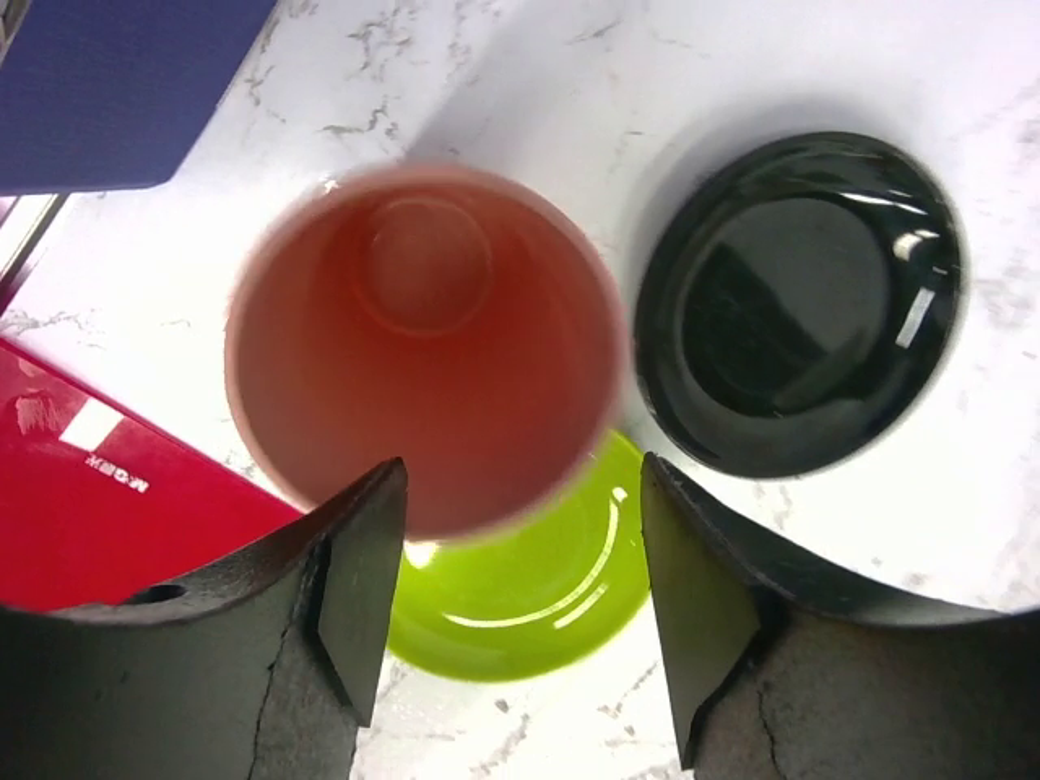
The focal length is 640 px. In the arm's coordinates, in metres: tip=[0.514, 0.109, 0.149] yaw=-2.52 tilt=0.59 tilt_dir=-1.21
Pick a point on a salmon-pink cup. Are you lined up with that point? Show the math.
Salmon-pink cup: pixel (424, 317)
Where the gripper would land: (500, 413)
Error right in the image: about -0.020 m
Error up in the image: about 0.013 m
Image right, in the arm's axes = (cos(yaw), sin(yaw)) = (cos(-2.52), sin(-2.52)) = (-0.813, -0.582)
Image up, in the arm's axes = (-sin(yaw), cos(yaw)) = (0.582, -0.813)
Move = error right * image right + error up * image up = -0.020 * (-0.813, -0.582) + 0.013 * (0.582, -0.813) = (0.024, 0.001) m
Target = tip + move = (0.514, 0.109) + (0.024, 0.001) = (0.538, 0.110) m
Distance to move = sqrt(0.024^2 + 0.001^2) = 0.024 m
Lined up (within 0.02 m)? 0.024 >= 0.02, so no
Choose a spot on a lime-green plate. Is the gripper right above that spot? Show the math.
Lime-green plate: pixel (511, 605)
Where the gripper would land: (500, 413)
Error right in the image: about 0.014 m
Error up in the image: about -0.135 m
Image right, in the arm's axes = (cos(yaw), sin(yaw)) = (cos(-2.52), sin(-2.52)) = (-0.813, -0.582)
Image up, in the arm's axes = (-sin(yaw), cos(yaw)) = (0.582, -0.813)
Move = error right * image right + error up * image up = 0.014 * (-0.813, -0.582) + (-0.135) * (0.582, -0.813) = (-0.090, 0.102) m
Target = tip + move = (0.514, 0.109) + (-0.090, 0.102) = (0.424, 0.211) m
Distance to move = sqrt((-0.090)^2 + 0.102^2) = 0.136 m
Lined up (within 0.02 m)? 0.136 >= 0.02, so no
